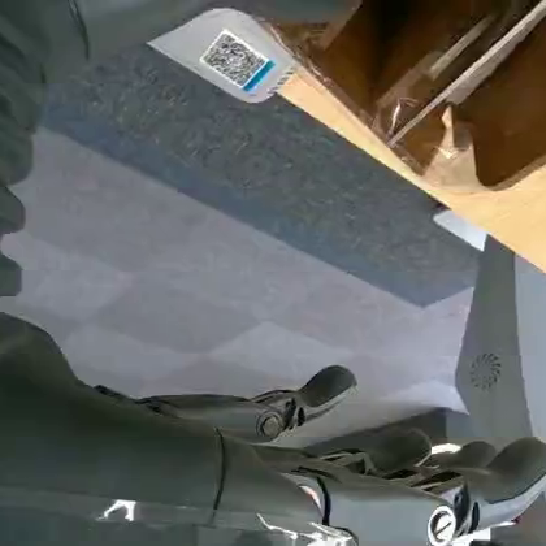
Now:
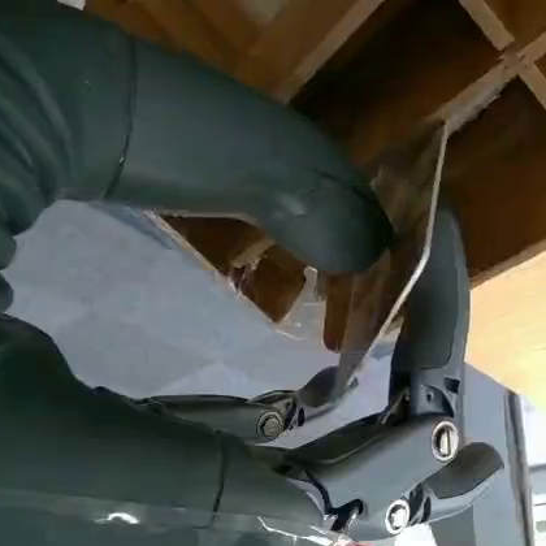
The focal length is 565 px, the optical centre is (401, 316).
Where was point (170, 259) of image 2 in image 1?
[213, 219]
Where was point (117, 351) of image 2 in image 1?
[168, 317]
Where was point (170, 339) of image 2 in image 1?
[218, 302]
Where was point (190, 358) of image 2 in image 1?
[238, 319]
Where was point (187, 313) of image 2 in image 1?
[233, 274]
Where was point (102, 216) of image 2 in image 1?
[143, 181]
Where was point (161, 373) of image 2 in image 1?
[212, 336]
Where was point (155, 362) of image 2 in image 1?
[205, 325]
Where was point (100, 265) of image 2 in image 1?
[145, 231]
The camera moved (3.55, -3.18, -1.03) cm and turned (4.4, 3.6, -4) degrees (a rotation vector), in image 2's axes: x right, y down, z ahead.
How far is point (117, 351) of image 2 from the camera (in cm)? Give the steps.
Match in image 1: (168, 317)
Lens distortion: small
Without the rotation = (168, 317) rotated by (-4.4, -3.6, 4) degrees = (124, 343)
Disparity in y = 343 − 351 = -8 px, too small to triangulate
Depth by eye ≈ 221.8 cm
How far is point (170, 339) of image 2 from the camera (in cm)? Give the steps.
Match in image 1: (218, 302)
Lens distortion: small
Without the rotation = (218, 302) rotated by (-4.4, -3.6, 4) degrees = (178, 331)
Disparity in x = 178 − 170 = 8 px, too small to triangulate
Depth by eye ≈ 215.2 cm
